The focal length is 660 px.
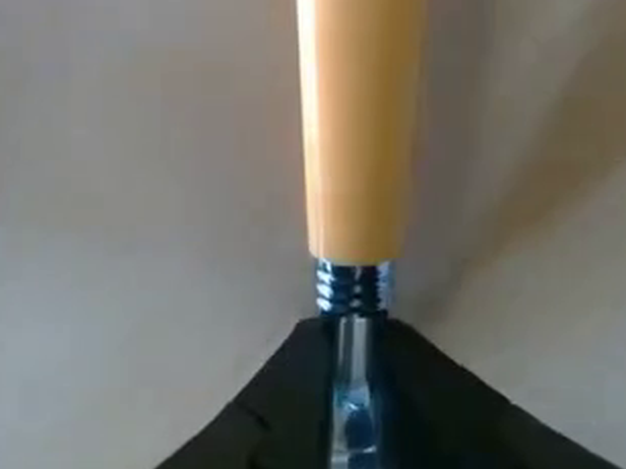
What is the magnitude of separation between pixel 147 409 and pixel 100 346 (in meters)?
0.016

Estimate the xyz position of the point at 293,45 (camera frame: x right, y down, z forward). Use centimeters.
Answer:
(-0.3, -2.7, 9.4)

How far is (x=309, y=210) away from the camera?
0.098 m

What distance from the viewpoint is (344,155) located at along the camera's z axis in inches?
3.60

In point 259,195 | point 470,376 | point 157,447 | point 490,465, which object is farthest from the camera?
point 157,447

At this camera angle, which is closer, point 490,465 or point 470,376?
point 490,465

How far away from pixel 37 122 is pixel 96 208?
1.5cm

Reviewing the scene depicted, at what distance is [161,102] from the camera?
0.097m

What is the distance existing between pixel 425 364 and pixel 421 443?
0.013m

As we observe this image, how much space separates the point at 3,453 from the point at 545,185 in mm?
110

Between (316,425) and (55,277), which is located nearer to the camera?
(316,425)

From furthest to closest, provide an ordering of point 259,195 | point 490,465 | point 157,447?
point 157,447
point 259,195
point 490,465

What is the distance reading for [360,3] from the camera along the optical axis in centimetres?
8.3

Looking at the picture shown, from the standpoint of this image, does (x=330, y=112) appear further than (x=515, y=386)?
No

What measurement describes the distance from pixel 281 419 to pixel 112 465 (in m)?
0.072

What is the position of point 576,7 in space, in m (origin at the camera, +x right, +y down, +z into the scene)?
(0.037, -0.032, 0.093)

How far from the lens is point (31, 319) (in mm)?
112

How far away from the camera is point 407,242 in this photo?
4.25 inches

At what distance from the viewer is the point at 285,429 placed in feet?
0.222

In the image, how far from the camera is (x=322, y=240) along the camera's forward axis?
98mm

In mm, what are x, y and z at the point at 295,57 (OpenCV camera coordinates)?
(-3, -25, 95)

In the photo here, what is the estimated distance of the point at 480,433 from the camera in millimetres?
68

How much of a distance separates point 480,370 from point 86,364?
0.233 feet
